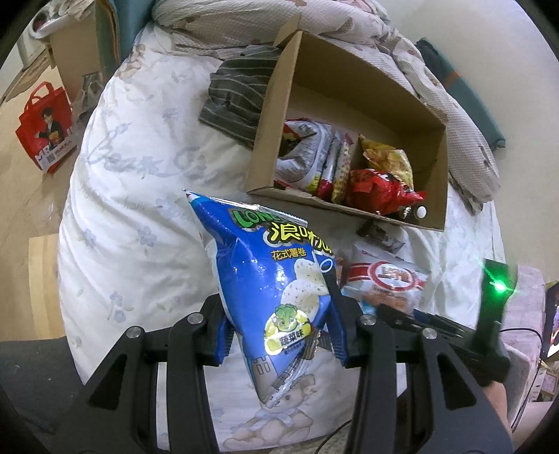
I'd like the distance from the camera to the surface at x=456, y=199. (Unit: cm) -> 43.5cm.
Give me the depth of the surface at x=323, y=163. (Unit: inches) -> 10.2in.
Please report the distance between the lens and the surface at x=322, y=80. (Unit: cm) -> 24.3cm.
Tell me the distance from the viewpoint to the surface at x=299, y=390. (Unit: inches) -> 7.6in.
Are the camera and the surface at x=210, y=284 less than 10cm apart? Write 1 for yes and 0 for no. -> 0
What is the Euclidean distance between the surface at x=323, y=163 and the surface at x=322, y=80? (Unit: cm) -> 12.1cm.
